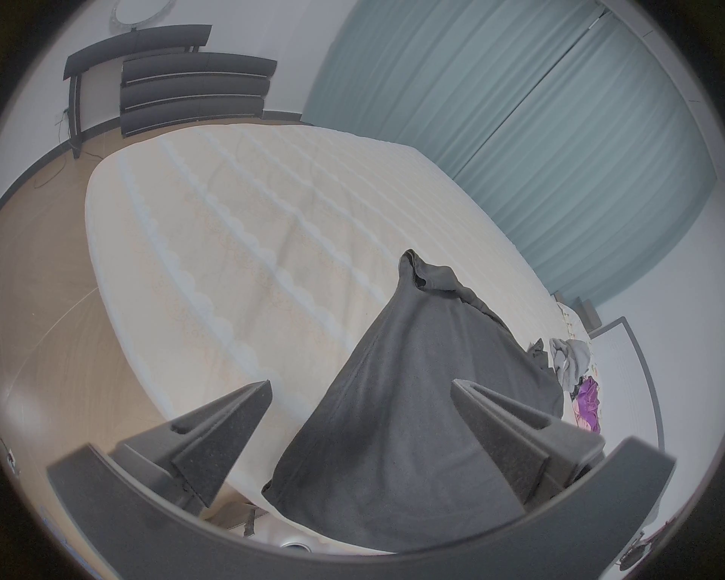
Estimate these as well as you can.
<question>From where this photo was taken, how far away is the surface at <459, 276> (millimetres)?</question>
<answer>approx. 364 millimetres</answer>
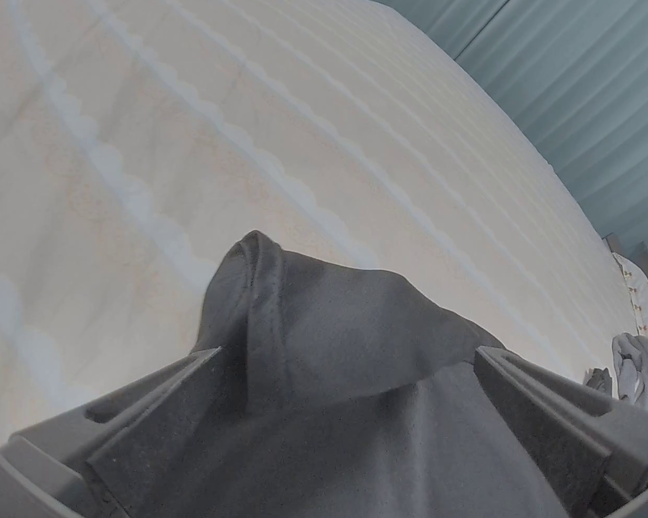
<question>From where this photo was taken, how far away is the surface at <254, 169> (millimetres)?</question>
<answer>approx. 159 millimetres</answer>
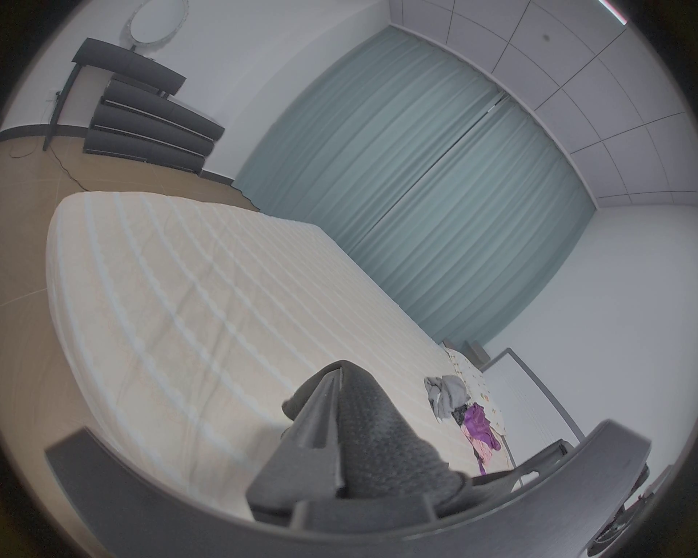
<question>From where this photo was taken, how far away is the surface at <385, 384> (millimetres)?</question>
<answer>approx. 507 millimetres</answer>
